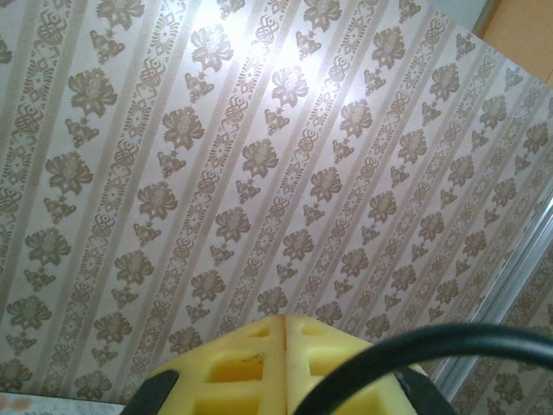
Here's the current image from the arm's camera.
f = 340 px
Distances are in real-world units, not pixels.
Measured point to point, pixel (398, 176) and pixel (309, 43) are 31.3 cm apart.
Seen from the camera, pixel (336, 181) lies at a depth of 65.9 cm.
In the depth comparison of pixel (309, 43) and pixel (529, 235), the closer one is pixel (309, 43).
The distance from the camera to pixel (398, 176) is 68.8 cm.
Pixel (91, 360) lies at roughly 64.6 cm from the camera.
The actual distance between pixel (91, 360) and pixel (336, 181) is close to 58.9 cm.
